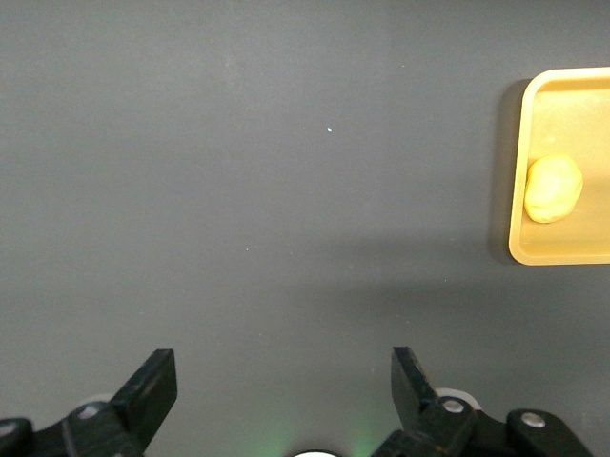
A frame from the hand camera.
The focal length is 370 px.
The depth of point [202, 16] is 19in.
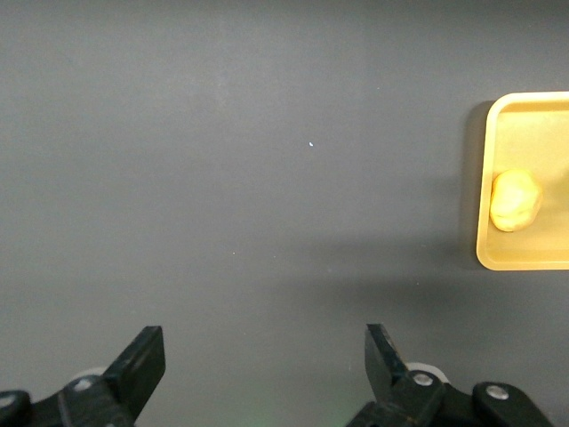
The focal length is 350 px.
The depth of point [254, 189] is 22in.
